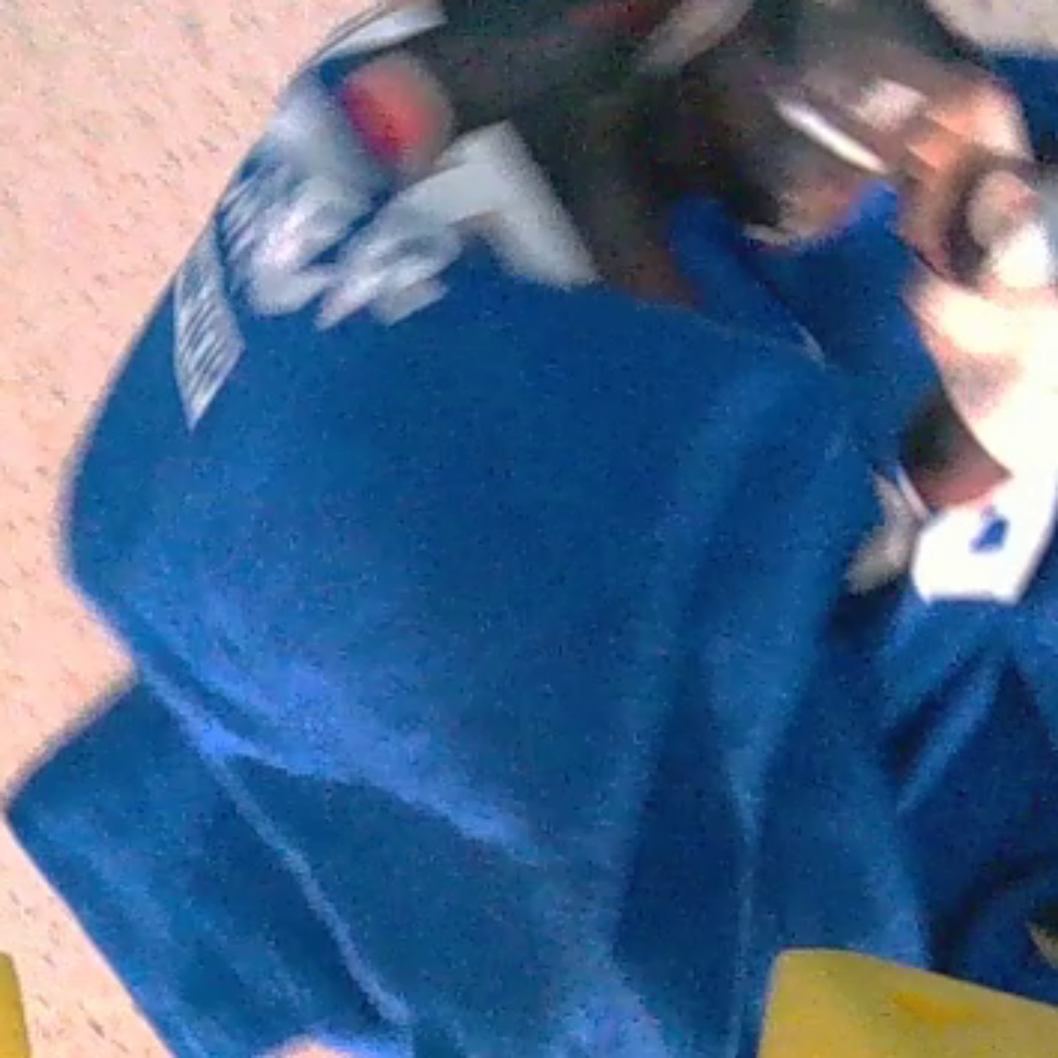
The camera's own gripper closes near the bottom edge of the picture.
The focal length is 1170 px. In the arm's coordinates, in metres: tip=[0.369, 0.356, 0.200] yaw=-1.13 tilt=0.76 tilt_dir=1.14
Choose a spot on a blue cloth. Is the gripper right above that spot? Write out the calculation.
Blue cloth: pixel (512, 727)
Going straight down, the gripper lands at: (604, 910)
Offset right in the picture ≈ -0.009 m
Offset up in the picture ≈ 0.021 m
Picture right, in the arm's axes = (cos(yaw), sin(yaw)) = (cos(-1.13), sin(-1.13)) = (0.427, -0.904)
Picture up, in the arm's axes = (-sin(yaw), cos(yaw)) = (0.904, 0.427)
Move = offset right × picture right + offset up × picture up = -0.009 × (0.427, -0.904) + 0.021 × (0.904, 0.427) = (0.015, 0.017) m
Goal = tip + move = (0.369, 0.356) + (0.015, 0.017) = (0.384, 0.373) m
Length of the move = √(0.015² + 0.017²) = 0.023 m
Lined up (within 0.02 m)? 0.023 ≥ 0.02, so no
